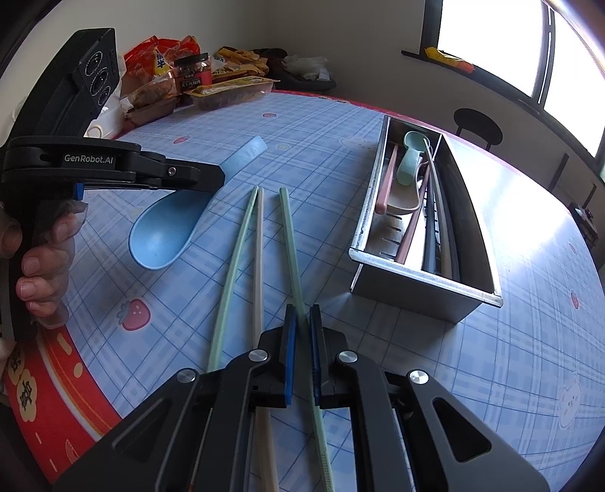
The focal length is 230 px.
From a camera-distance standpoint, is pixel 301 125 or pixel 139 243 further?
pixel 301 125

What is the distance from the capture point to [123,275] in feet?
0.471

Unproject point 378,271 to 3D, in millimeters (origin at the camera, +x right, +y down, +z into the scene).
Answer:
(41, 11, 118)

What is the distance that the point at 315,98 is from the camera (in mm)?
460

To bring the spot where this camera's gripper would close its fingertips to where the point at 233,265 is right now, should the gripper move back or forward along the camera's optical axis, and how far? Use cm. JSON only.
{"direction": "forward", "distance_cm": 2.2}

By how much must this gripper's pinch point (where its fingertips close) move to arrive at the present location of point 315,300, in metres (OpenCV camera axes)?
(0.008, -0.007, 0.011)

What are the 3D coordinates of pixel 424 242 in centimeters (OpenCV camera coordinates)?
(10.3, -0.8, 17.5)

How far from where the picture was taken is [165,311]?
5.08 inches

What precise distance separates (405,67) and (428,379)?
1273mm

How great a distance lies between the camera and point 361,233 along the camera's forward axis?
0.396 ft

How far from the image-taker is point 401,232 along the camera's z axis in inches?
7.12

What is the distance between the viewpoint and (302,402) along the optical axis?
3.98 inches

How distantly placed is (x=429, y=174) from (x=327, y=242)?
6.50 inches

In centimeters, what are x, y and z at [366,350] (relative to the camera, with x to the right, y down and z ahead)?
(3.7, 5.6, 12.0)

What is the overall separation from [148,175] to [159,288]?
0.079m

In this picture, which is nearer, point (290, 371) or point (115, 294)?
point (290, 371)

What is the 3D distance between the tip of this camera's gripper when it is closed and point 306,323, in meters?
0.005

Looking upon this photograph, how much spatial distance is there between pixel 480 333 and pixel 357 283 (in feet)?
0.337

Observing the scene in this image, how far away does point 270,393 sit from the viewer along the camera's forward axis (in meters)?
0.064

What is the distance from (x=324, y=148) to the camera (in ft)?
0.902

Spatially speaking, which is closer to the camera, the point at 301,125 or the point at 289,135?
the point at 289,135

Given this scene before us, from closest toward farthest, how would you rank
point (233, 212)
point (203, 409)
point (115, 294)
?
point (203, 409) < point (115, 294) < point (233, 212)

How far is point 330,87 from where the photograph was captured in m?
0.911

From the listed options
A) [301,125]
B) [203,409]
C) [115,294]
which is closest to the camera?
[203,409]

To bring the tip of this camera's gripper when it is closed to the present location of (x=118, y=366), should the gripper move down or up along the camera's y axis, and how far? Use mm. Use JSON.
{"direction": "down", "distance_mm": 36}

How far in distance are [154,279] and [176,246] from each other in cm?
3.6

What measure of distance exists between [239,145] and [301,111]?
0.598 ft
